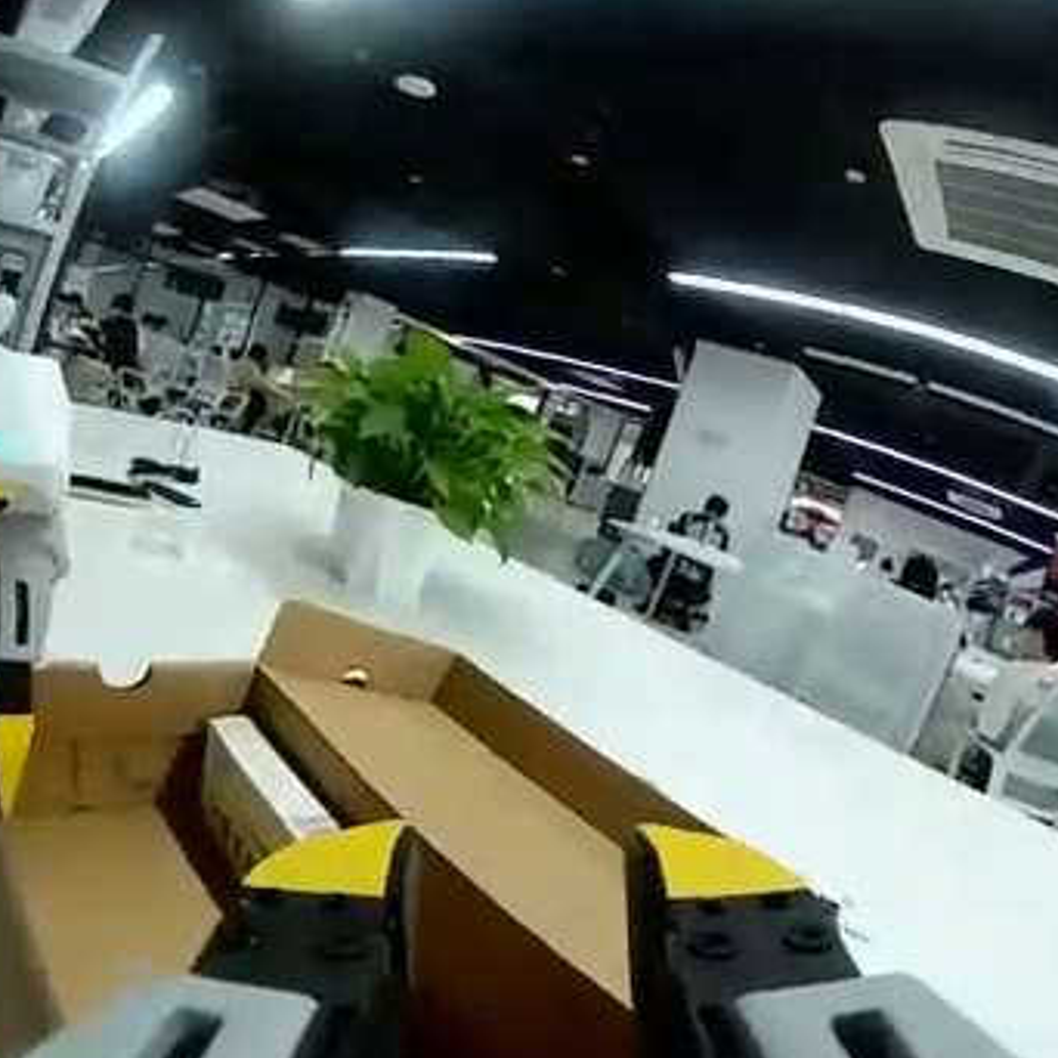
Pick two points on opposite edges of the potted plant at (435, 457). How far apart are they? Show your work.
True size ≈ 25.5 cm
Endpoints: (344, 488), (538, 423)
Apparent size = sqrt((538 - 344)^2 + (488 - 423)^2) = 205 px
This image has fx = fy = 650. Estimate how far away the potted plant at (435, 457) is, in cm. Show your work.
Depth = focal length * true size / apparent size = 650 * 25.5 / 205 = 80.9 cm
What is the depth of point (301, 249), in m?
4.764
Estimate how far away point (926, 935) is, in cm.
37.4
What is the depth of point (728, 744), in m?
0.702
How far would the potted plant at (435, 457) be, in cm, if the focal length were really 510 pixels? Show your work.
Depth = focal length * true size / apparent size = 510 * 25.5 / 205 = 63.4 cm
